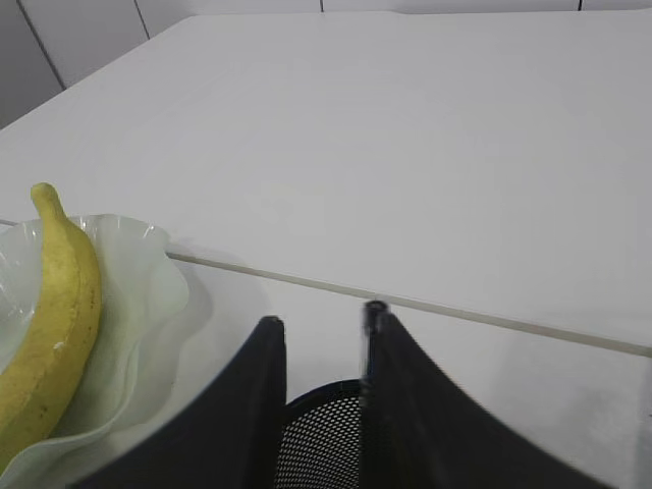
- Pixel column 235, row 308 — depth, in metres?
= 0.352
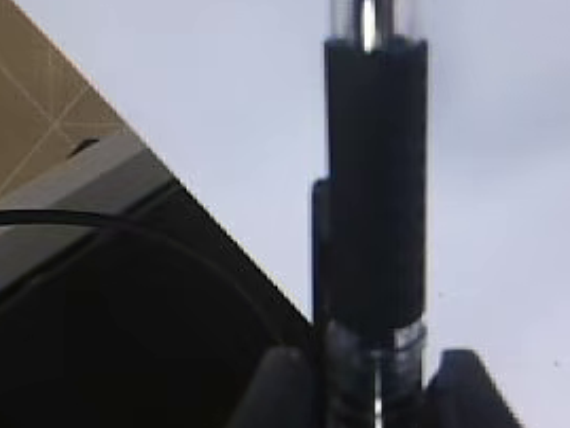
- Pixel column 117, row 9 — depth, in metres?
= 0.352
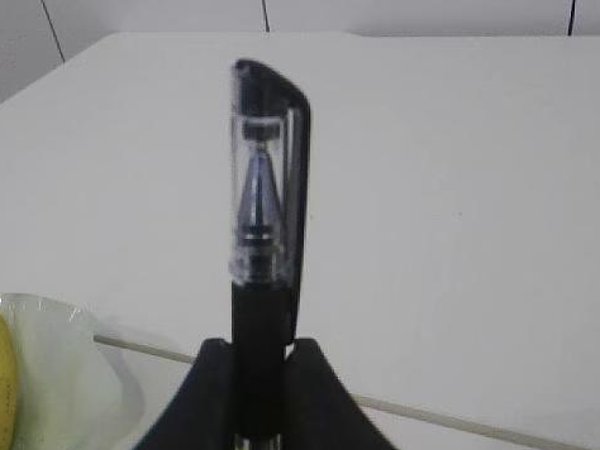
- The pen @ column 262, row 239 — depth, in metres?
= 0.104
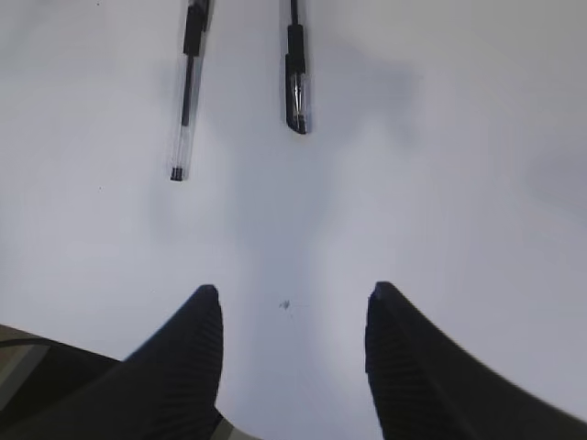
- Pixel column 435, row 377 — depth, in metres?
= 0.075
